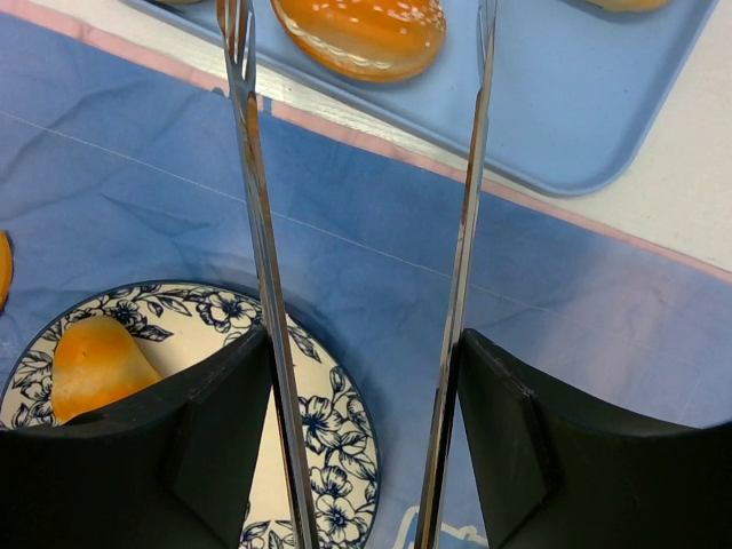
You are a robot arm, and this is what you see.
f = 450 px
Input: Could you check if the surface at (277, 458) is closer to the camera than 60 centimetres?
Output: Yes.
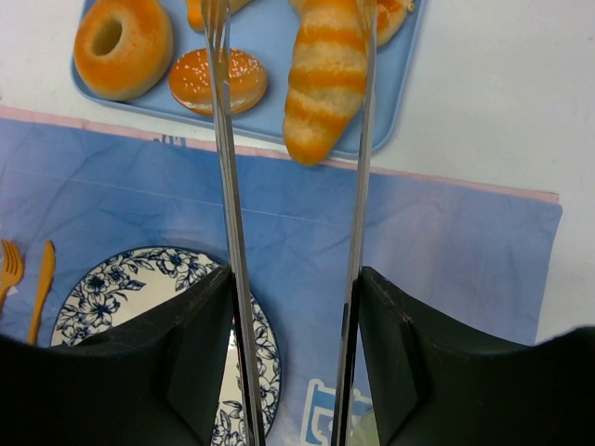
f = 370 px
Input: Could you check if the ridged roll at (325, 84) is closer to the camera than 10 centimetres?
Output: No.
